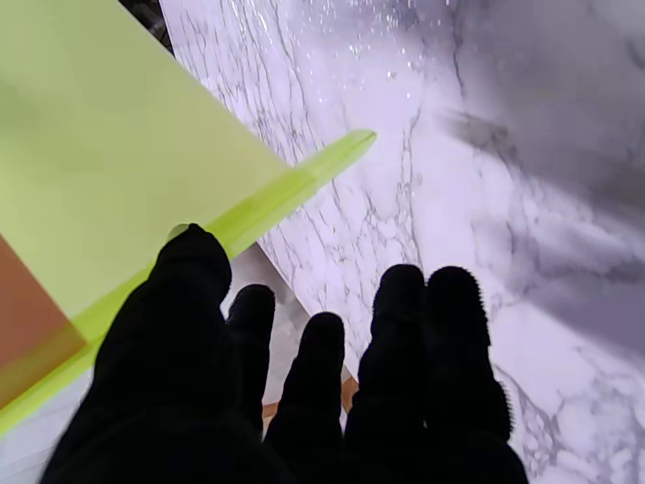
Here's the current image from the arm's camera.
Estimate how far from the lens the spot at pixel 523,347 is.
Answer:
roughly 0.203 m
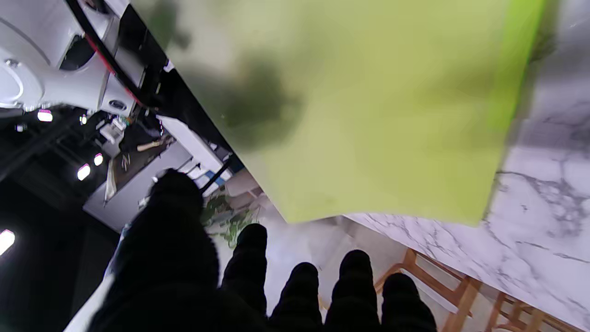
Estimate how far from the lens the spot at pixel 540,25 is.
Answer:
roughly 0.123 m
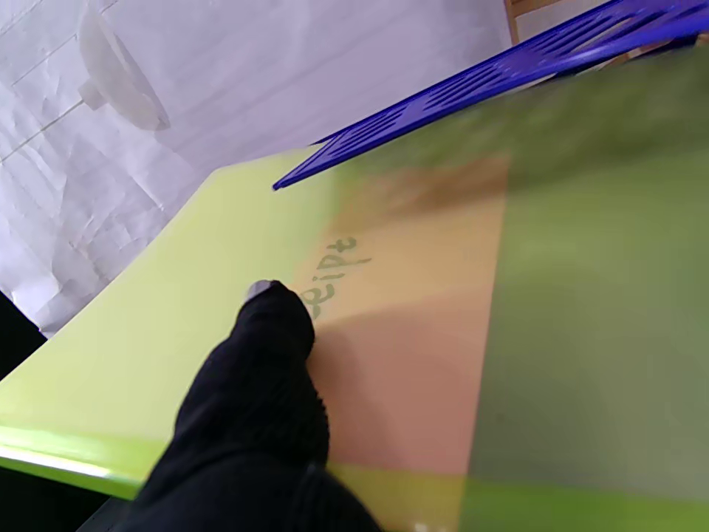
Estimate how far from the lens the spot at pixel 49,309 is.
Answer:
roughly 0.737 m
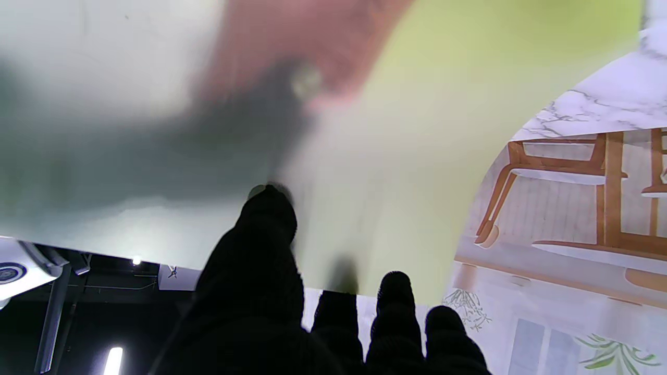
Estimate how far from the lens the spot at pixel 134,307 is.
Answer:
roughly 4.361 m
